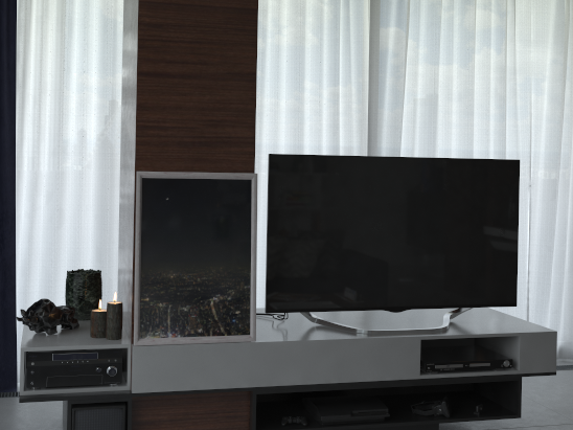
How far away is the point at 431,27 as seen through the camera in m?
5.61

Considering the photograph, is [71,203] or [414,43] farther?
[414,43]

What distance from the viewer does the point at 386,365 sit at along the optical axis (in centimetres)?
404

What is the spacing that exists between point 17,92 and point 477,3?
2835mm

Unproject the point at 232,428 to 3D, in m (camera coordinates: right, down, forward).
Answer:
(-0.22, 0.89, 3.94)

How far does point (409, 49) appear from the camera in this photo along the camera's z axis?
5631 mm

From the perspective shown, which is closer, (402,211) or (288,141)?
(402,211)

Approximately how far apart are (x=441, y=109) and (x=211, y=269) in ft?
7.92

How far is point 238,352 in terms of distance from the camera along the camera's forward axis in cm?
387

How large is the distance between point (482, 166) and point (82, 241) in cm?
228

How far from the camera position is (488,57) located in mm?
5718

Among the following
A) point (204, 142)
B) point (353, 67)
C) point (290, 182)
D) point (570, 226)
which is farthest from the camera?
point (570, 226)

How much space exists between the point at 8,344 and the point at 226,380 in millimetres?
1741

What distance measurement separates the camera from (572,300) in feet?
19.6

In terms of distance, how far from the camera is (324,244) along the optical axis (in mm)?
4150

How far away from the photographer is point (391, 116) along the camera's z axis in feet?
18.4

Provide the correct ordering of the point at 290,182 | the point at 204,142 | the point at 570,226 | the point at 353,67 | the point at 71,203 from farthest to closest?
1. the point at 570,226
2. the point at 353,67
3. the point at 71,203
4. the point at 290,182
5. the point at 204,142

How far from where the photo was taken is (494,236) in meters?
4.36

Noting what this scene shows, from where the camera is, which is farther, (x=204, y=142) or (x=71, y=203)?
(x=71, y=203)

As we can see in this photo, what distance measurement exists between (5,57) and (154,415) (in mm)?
2209

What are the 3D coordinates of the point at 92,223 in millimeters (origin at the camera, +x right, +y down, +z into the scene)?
(-1091, 44, 5267)

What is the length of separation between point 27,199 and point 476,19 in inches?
115

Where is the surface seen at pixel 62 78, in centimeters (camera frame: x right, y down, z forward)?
(-123, -75, 510)
